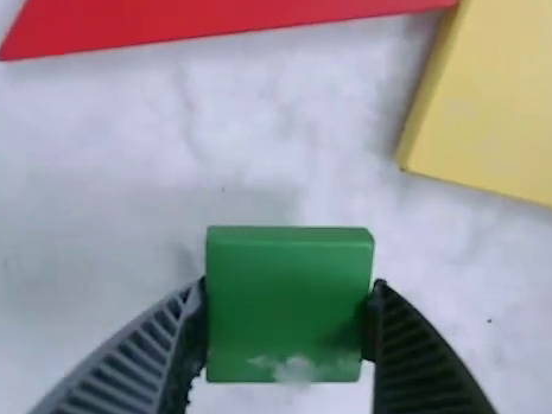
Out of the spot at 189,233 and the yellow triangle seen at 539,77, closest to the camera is the yellow triangle seen at 539,77.
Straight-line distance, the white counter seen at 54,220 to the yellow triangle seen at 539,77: 115 millimetres.
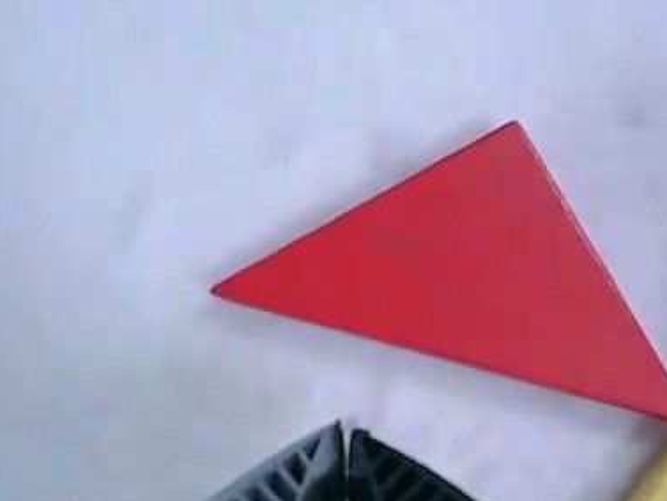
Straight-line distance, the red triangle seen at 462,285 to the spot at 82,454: 81 millimetres.
